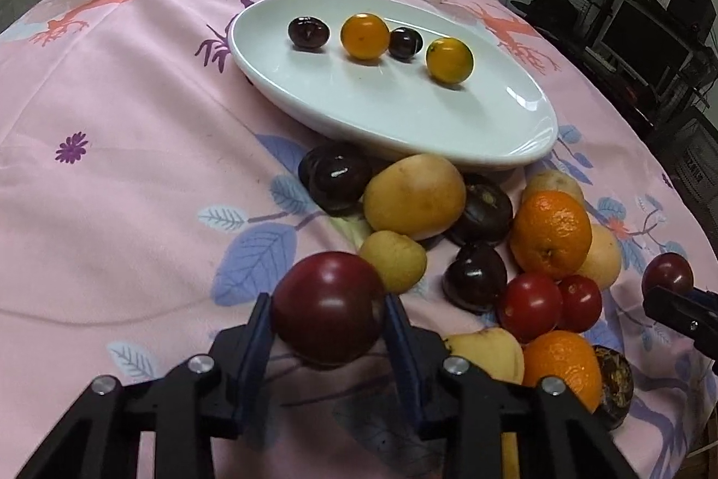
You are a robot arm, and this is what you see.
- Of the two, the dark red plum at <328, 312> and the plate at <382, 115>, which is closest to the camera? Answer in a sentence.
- Of the dark red plum at <328, 312> and the plate at <382, 115>, the camera is closer to the dark red plum.
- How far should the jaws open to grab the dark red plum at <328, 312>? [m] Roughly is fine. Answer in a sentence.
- Measured across, the dark red plum at <328, 312> comes to 0.04 m.
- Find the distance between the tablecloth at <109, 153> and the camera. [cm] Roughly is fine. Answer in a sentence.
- Looking through the camera, the tablecloth at <109, 153> is about 16 cm away.
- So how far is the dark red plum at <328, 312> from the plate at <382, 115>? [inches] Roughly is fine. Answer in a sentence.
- Between the dark red plum at <328, 312> and the plate at <382, 115>, the distance is 6 in.
